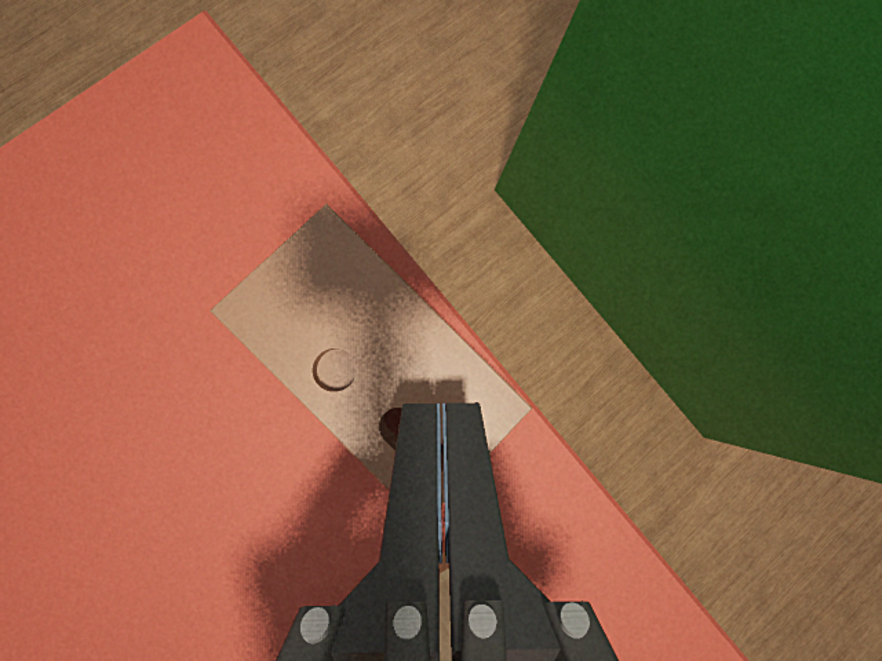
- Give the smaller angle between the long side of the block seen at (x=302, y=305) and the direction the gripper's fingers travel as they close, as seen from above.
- 46°.
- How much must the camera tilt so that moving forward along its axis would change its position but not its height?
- 84°.
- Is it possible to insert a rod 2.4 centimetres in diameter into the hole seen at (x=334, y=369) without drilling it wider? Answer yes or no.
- No.
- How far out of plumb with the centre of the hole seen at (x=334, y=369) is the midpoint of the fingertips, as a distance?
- 3.7 centimetres.
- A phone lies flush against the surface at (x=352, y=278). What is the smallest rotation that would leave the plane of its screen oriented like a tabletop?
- 0°.
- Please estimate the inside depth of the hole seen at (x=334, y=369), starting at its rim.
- 0.6 centimetres.
